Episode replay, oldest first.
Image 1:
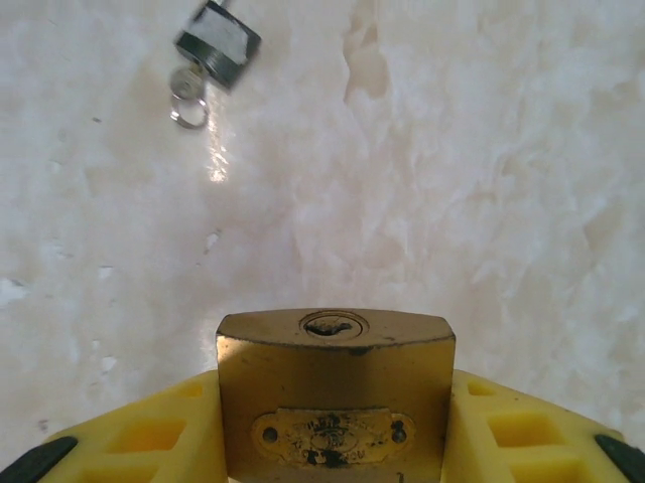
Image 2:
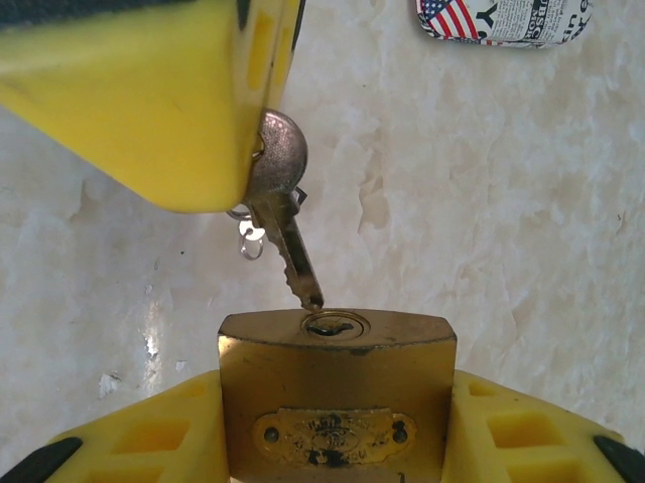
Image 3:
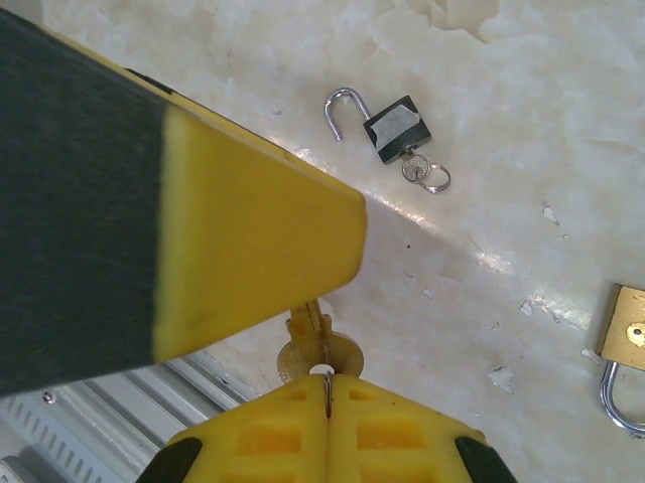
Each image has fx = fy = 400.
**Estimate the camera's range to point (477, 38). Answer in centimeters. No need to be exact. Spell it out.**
Twenty-three centimetres

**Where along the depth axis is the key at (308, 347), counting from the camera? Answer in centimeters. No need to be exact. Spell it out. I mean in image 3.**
Eleven centimetres

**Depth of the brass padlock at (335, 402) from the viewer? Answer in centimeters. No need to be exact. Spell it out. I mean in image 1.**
Eight centimetres

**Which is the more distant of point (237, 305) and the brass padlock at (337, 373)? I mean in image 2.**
Point (237, 305)

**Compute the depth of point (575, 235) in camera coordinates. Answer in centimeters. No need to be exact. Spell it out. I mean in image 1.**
Twenty-seven centimetres

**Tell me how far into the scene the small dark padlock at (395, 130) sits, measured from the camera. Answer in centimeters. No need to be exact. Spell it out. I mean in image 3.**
Twenty-three centimetres

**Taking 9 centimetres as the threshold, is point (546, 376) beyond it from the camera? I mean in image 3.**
Yep

